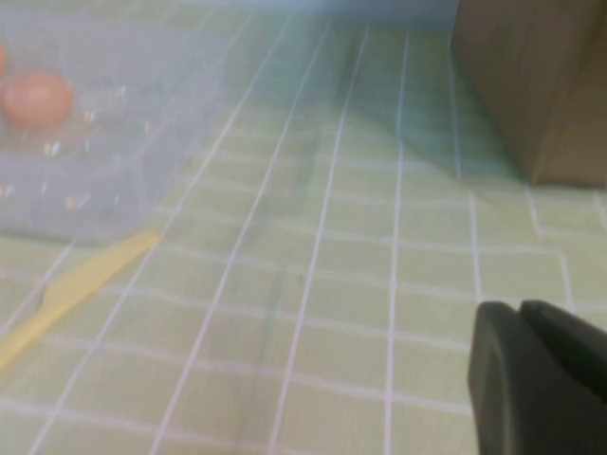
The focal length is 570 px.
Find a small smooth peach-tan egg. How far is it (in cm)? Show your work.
Pixel: (36, 100)
Edges: (36, 72), (36, 128)
Span in pixels = 128 - 72 = 56 px
Real span ~ 4.2 cm
Distance from the camera = focal length * real span / span in pixels = 570 * 4.2 / 56 = 42.8 cm
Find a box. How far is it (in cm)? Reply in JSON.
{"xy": [532, 56], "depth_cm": 41.7}
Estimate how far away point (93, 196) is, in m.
0.32
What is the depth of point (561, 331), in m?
0.10
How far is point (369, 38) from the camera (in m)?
0.66
